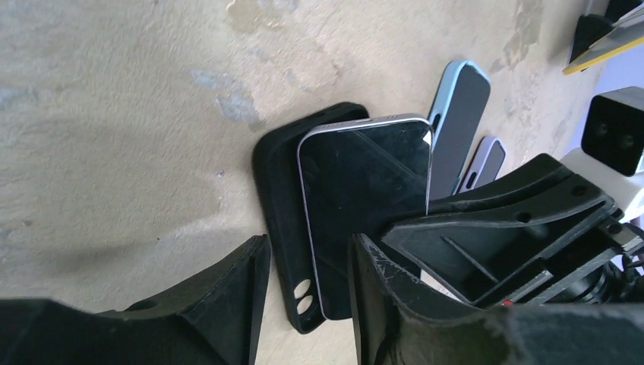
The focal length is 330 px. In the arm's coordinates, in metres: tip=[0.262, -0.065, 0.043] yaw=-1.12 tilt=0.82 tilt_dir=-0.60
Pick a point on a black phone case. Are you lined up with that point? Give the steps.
Black phone case: pixel (276, 172)
Spot straight below the gripper: (270, 213)
Gap right in the image ≈ 0.002 m
Gap up in the image ≈ 0.023 m
Image right, in the arm's axes = (cos(yaw), sin(yaw)) = (cos(-1.12), sin(-1.12)) = (0.436, -0.900)
Image up, in the arm's axes = (-sin(yaw), cos(yaw)) = (0.900, 0.436)
Move = gap right × image right + gap up × image up = 0.002 × (0.436, -0.900) + 0.023 × (0.900, 0.436) = (0.022, 0.008) m
New position = tip + move = (0.262, -0.065) + (0.022, 0.008) = (0.284, -0.057) m
Length of the move = √(0.022² + 0.008²) = 0.023 m
Lined up (within 0.02 m)? 0.023 ≥ 0.02, so no
